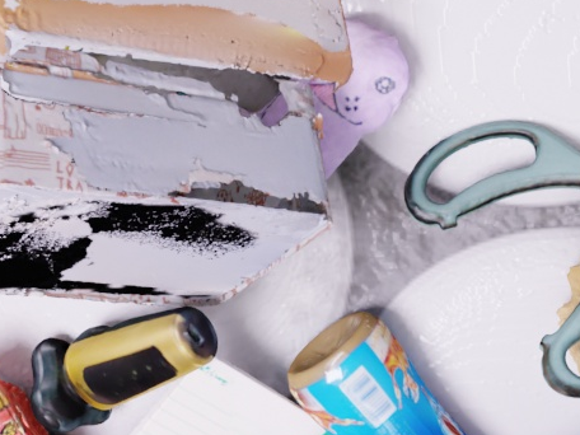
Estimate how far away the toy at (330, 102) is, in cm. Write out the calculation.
Opposite edges: (367, 23), (270, 124)
Real span ≈ 7.7 cm
Span in the image = √((367 − 270)² + (124 − 23)²) = 140 px
Focal length ≈ 1170 px
Distance = focal length × real span / span in the image = 1170 × 7.7 / 140 = 64.3 cm
